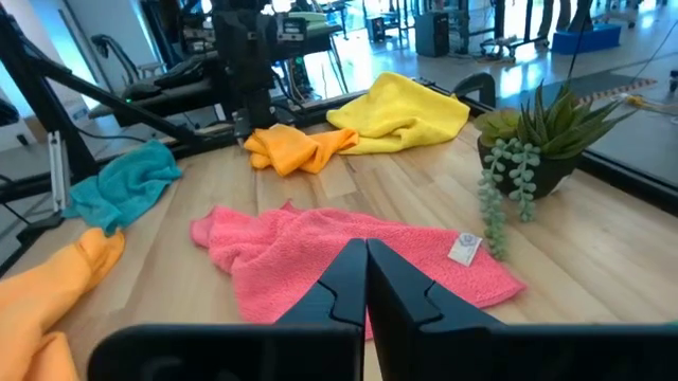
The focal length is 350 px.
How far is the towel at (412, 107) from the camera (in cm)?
63.9
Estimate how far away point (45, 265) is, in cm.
39.1
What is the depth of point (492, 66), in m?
4.192
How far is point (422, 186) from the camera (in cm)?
44.1
